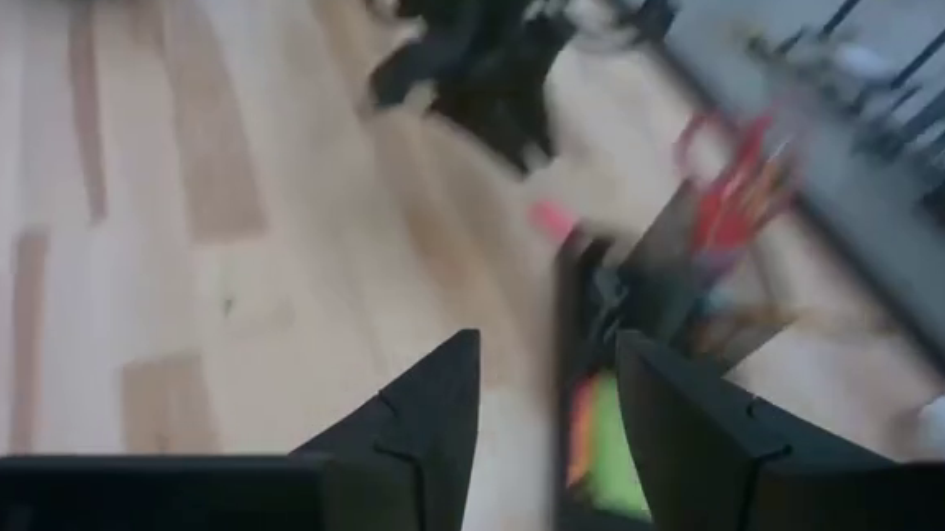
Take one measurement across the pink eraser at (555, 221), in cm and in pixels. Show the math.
Real size ≈ 3.8 cm
Endpoints: (536, 205), (570, 233)
Size in the image = √((570 - 536)² + (233 - 205)²) = 44 px
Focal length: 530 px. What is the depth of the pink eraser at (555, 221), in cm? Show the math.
Depth = focal length × real size / size in the image = 530 × 3.8 / 44 = 45.8 cm
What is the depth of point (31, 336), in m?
0.28
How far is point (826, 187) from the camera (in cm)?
226.0
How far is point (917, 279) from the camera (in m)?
2.04
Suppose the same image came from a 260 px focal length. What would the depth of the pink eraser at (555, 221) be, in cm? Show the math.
Depth = focal length × real size / size in the image = 260 × 3.8 / 44 = 22.5 cm
